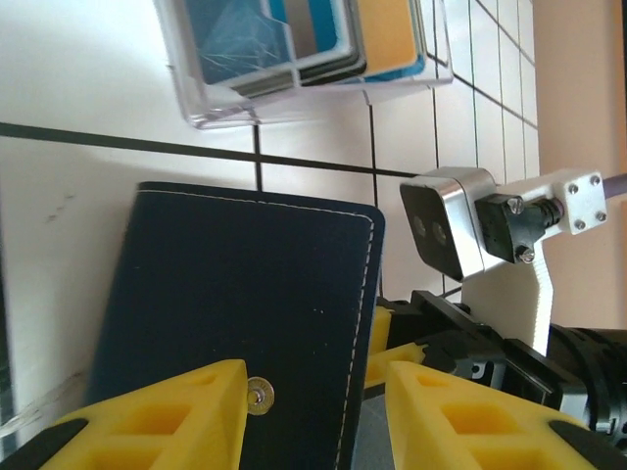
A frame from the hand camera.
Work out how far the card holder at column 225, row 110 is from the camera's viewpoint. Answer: Roughly 6.5 inches.
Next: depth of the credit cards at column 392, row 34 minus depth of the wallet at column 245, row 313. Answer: 1.9 inches.
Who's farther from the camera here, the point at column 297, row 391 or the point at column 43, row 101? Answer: The farther one is the point at column 43, row 101.
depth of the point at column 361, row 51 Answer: 5.7 inches.
